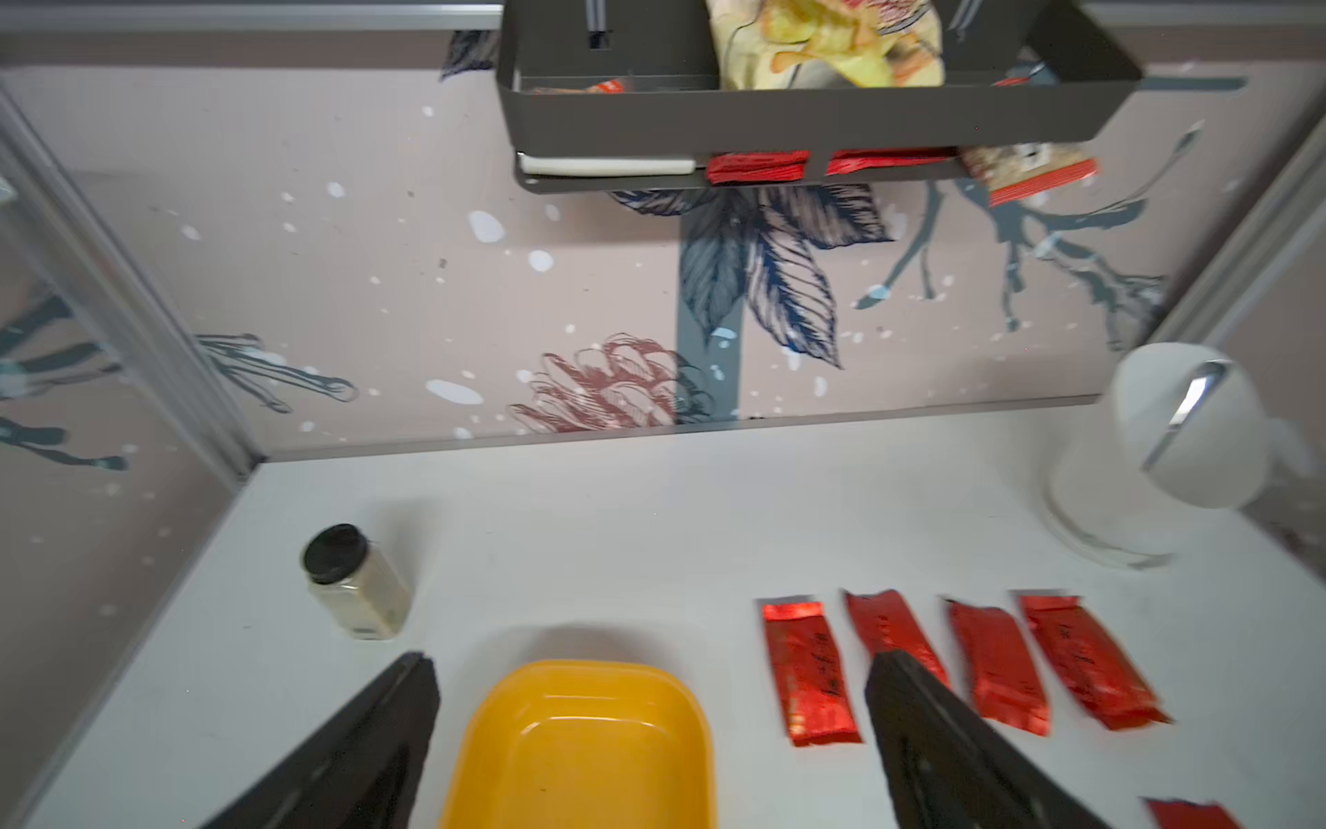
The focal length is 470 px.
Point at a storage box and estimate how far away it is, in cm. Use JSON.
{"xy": [581, 746], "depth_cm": 34.6}
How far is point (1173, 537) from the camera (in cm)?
41.8
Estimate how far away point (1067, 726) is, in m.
0.367
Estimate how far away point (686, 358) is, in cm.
58.2
